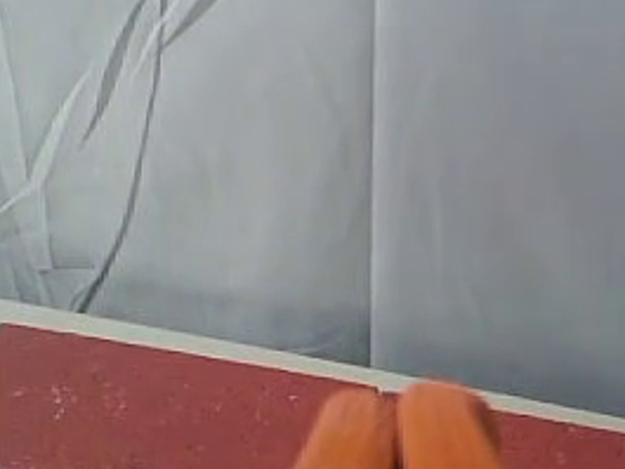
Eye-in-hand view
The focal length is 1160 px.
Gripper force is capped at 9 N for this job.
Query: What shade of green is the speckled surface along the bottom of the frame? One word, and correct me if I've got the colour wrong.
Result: Red
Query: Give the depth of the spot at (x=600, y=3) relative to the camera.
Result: about 658 mm
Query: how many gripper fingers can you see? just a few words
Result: Two gripper fingers
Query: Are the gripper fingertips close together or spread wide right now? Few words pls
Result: Close together
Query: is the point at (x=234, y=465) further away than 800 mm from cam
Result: no
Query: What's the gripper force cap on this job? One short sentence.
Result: The gripper force is capped at 9 N.
